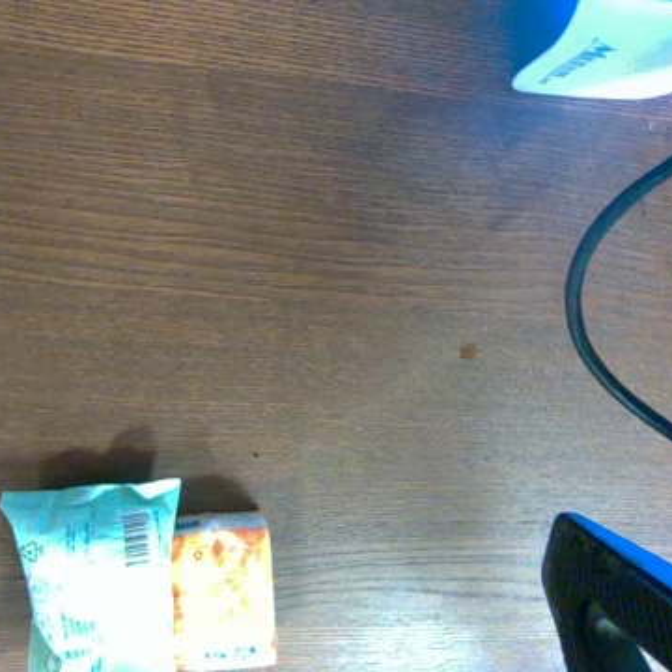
Please say whether the barcode at <139, 516> lies to the right of the robot's hand. (Y/N) Answer: N.
Depth of the teal packet from the viewer in cm? Number only. Answer: 27.1
Do I correct left or right to get aligned with the teal packet? Answer: left
